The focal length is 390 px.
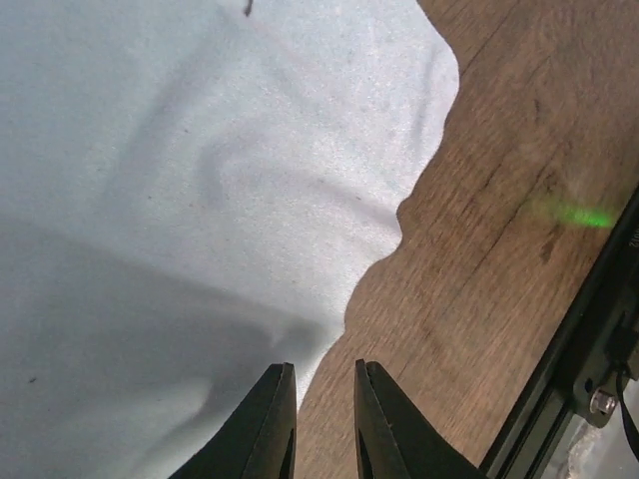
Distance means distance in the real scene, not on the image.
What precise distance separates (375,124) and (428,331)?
7.2 cm

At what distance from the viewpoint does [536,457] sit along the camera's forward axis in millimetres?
204

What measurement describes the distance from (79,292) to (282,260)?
0.140 feet

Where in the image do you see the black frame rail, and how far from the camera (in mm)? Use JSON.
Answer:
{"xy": [589, 339], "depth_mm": 190}

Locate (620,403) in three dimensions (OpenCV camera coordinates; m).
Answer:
(0.171, 0.092, 0.222)

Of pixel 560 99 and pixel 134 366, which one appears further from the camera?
pixel 560 99

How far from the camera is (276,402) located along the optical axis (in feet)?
0.233

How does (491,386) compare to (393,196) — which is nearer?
(393,196)

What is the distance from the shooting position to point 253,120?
84mm

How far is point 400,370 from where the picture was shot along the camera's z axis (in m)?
0.129

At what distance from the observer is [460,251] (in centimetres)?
13.3

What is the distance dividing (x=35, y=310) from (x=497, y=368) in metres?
0.163

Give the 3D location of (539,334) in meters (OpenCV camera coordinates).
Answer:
(0.100, 0.042, 0.179)

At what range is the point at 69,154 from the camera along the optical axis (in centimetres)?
6.8

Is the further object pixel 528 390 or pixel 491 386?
pixel 528 390

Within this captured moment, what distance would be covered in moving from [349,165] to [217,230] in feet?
0.123

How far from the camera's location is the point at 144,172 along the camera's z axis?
75 millimetres

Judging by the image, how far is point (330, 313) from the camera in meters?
0.107
